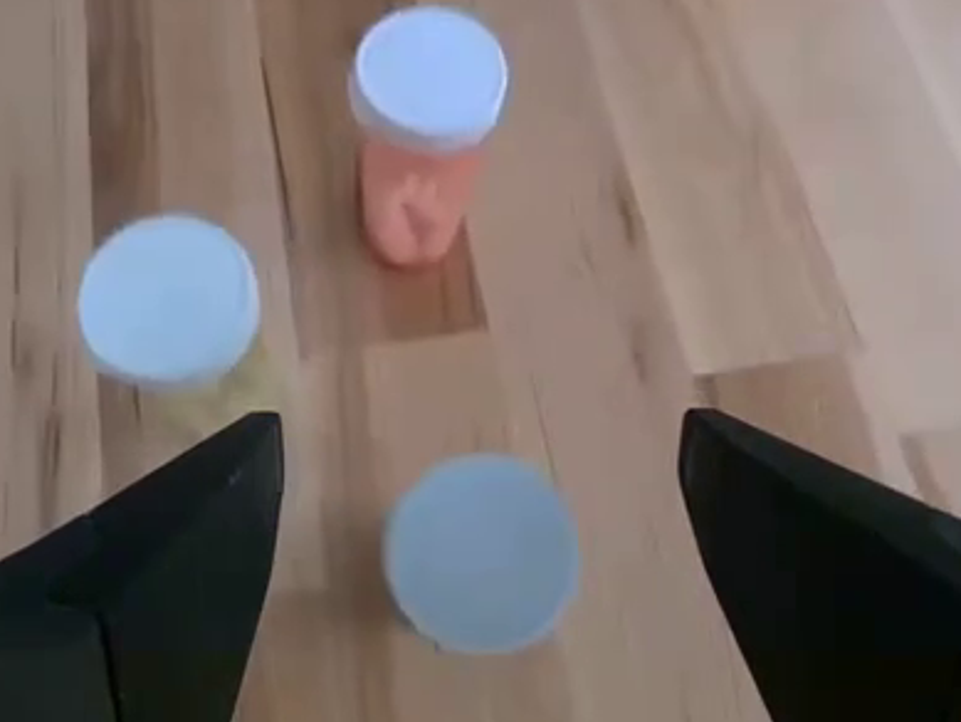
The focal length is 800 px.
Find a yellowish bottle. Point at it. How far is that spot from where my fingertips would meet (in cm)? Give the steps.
Where the fingertips would meet: at (499, 439), depth ≈ 10.9 cm
Yellowish bottle: at (176, 322), depth ≈ 11.5 cm
Forward = object depth − fingertip depth = 11.5 − 10.9 = 0.6 cm
Right of the fingertips ≈ -4.6 cm
Down from the fingertips ≈ -1.6 cm
Distance = √(forward² + right² + down²) = √(0.6² + (-4.6)² + (-1.6)²) = 4.9 cm
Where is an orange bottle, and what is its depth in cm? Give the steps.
Pixel: (421, 139)
Edge pixels: (354, 113), (480, 157)
Apparent span = √((480 − 354)² + (157 − 113)²) = 133 px
True span ≈ 2.3 cm
Distance = focal length × true span / apparent span = 800 × 2.3 / 133 = 13.8 cm
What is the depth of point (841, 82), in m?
0.213
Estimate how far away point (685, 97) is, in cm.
20.8
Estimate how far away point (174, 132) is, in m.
0.195
